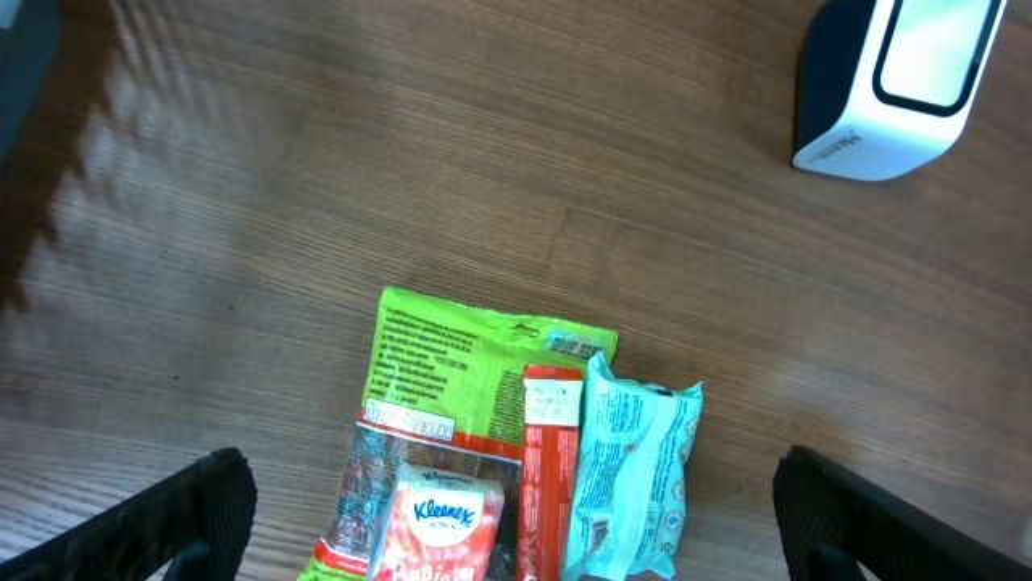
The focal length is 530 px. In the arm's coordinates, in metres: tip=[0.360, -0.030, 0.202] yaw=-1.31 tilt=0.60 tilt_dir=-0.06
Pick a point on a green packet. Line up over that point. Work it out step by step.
Green packet: at (453, 349)
Going straight down, the gripper lands at: (438, 392)
Offset right in the picture ≈ 0.008 m
Offset up in the picture ≈ 0.023 m
Picture right, in the arm's axes = (cos(yaw), sin(yaw)) = (cos(-1.31), sin(-1.31)) = (0.258, -0.966)
Picture up, in the arm's axes = (-sin(yaw), cos(yaw)) = (0.966, 0.258)
Move = offset right × picture right + offset up × picture up = 0.008 × (0.258, -0.966) + 0.023 × (0.966, 0.258) = (0.024, -0.002) m
Target = tip + move = (0.360, -0.030) + (0.024, -0.002) = (0.384, -0.032) m
Distance to move = √(0.024² + (-0.002)²) = 0.024 m
Lined up before the move (within 0.02 m)? 0.024 ≥ 0.02, so no
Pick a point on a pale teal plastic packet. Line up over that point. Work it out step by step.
Pale teal plastic packet: at (629, 515)
Going straight down, the gripper lands at: (438, 392)
Offset right in the picture ≈ 0.108 m
Offset up in the picture ≈ -0.069 m
Picture right, in the arm's axes = (cos(yaw), sin(yaw)) = (cos(-1.31), sin(-1.31)) = (0.258, -0.966)
Picture up, in the arm's axes = (-sin(yaw), cos(yaw)) = (0.966, 0.258)
Move = offset right × picture right + offset up × picture up = 0.108 × (0.258, -0.966) + (-0.069) × (0.966, 0.258) = (-0.039, -0.122) m
Target = tip + move = (0.360, -0.030) + (-0.039, -0.122) = (0.321, -0.152) m
Distance to move = √((-0.039)² + (-0.122)²) = 0.128 m
Lined up before the move (within 0.02 m)? 0.128 ≥ 0.02, so no
